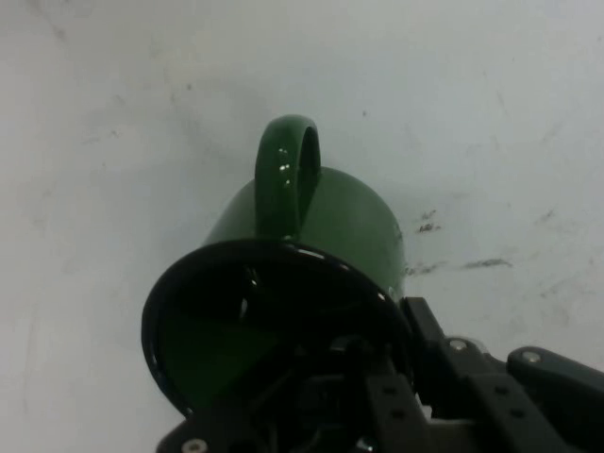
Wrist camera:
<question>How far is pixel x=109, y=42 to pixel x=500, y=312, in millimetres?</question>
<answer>215 mm</answer>
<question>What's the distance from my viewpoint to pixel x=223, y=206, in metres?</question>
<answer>0.269 m</answer>
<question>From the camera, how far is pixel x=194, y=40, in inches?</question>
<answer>10.2 in</answer>
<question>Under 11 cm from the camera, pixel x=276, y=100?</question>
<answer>no</answer>
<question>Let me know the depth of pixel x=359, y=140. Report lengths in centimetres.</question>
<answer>25.1 cm</answer>
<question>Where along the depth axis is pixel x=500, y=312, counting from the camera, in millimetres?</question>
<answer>250 mm</answer>
